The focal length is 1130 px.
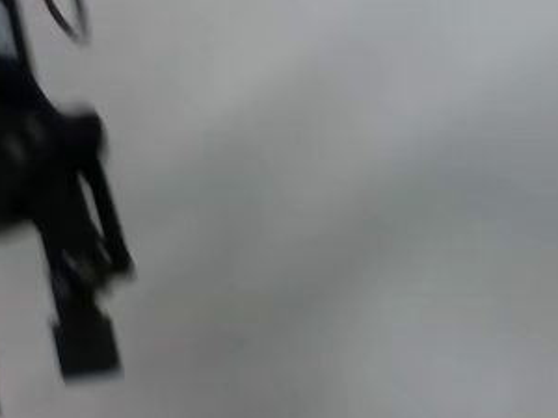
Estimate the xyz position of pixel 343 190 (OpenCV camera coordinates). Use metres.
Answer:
(0.026, -0.007, 0.463)

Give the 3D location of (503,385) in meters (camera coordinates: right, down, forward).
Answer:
(0.073, 0.058, 0.385)

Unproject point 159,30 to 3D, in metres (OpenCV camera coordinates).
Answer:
(-0.061, -0.092, 0.578)

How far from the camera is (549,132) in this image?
44.0 cm

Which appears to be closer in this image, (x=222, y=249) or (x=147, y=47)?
(x=222, y=249)

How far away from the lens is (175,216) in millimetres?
494

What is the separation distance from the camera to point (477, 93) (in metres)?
0.466

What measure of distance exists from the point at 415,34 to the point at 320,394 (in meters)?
0.174

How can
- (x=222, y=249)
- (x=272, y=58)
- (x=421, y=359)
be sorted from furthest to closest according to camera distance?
(x=272, y=58) → (x=222, y=249) → (x=421, y=359)

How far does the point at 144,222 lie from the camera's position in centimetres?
50.0

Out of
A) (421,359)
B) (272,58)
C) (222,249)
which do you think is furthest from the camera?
(272,58)

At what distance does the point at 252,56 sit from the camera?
1.760 feet

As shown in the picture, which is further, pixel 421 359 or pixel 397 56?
pixel 397 56

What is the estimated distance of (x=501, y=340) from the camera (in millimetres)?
395

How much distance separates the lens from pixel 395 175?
0.457 metres

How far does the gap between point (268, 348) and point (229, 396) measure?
0.024 meters

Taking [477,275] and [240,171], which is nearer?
[477,275]

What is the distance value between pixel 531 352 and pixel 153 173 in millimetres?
200

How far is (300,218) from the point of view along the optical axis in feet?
1.522

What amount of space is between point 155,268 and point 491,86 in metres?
0.156

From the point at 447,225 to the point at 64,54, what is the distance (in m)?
0.261

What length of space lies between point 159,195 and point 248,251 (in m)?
0.063

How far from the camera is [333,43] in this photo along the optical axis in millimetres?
519
